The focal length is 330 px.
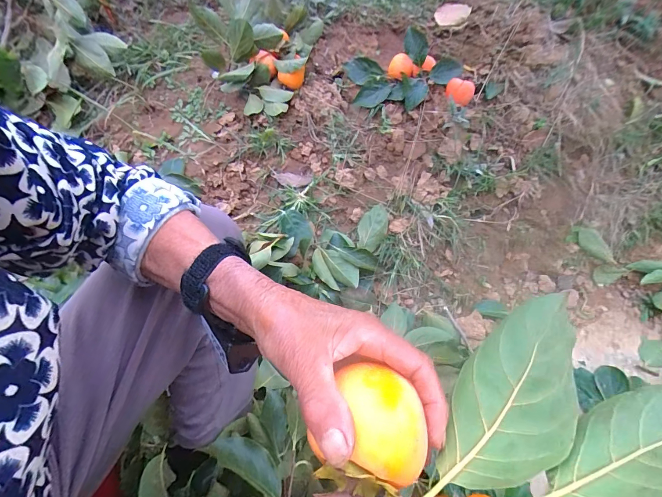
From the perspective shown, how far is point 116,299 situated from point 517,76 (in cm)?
97.1

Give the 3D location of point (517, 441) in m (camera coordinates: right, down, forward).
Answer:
(0.098, 0.102, 0.176)

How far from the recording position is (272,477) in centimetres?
36.8

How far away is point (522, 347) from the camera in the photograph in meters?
0.189

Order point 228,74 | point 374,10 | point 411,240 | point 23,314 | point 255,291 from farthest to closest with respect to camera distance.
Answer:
1. point 374,10
2. point 228,74
3. point 411,240
4. point 255,291
5. point 23,314

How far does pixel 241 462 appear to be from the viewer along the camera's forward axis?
1.229ft

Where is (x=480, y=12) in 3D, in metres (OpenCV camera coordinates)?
(0.412, -0.648, 0.916)

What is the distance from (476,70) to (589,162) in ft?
1.201

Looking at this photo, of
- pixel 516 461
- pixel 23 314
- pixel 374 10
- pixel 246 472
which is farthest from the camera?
pixel 374 10

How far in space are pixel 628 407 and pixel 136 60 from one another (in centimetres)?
117.6

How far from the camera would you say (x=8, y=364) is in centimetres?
14.7

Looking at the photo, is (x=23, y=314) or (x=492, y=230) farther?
(x=492, y=230)

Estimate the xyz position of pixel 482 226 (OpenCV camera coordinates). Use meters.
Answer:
(0.349, -0.051, 0.769)

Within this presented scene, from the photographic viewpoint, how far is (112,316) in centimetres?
32.1

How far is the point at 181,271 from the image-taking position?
0.260 m

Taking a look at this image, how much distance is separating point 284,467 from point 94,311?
1.054ft

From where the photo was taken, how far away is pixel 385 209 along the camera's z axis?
2.513ft

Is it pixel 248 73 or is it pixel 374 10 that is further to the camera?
pixel 374 10

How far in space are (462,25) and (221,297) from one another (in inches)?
39.97

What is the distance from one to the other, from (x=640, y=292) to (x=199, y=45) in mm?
1249

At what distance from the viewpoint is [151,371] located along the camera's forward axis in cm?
33.9

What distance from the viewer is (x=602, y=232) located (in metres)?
0.740

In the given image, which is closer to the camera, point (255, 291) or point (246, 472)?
point (255, 291)
